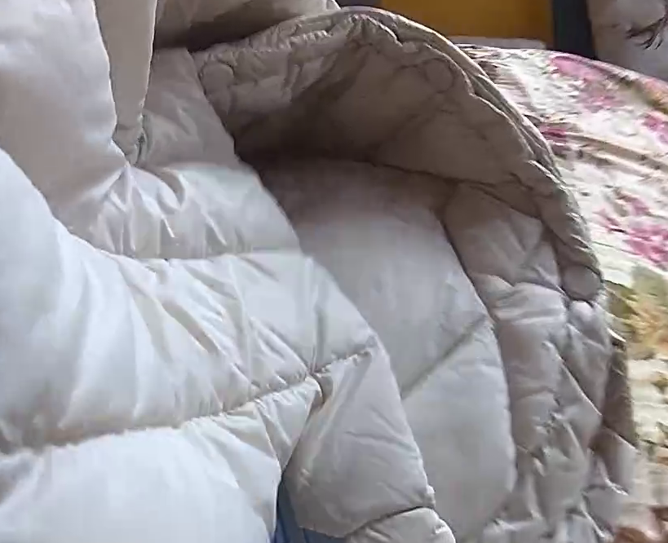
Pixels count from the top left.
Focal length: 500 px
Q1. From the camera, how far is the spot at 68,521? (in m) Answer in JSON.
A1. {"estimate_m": 0.053}

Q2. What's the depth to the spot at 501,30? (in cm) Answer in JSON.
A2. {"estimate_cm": 99.4}

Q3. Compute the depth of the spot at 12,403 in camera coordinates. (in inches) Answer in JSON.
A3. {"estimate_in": 2.2}

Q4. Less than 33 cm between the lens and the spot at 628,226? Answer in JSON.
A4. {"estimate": true}

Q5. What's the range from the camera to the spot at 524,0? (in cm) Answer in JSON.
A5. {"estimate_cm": 94.9}

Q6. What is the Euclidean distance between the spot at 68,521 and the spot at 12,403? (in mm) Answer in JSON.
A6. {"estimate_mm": 18}

